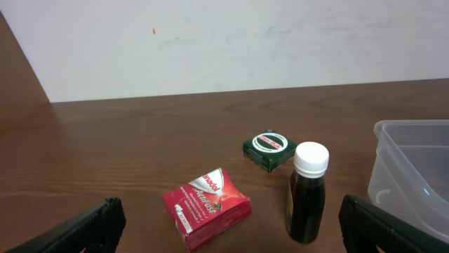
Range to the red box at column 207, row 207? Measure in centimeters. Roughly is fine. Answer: ~26 cm
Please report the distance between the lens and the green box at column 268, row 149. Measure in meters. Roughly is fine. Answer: ~0.36 m
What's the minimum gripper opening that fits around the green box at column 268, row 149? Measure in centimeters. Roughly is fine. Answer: ~6 cm
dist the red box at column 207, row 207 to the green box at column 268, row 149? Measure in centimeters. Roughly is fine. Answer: ~14 cm
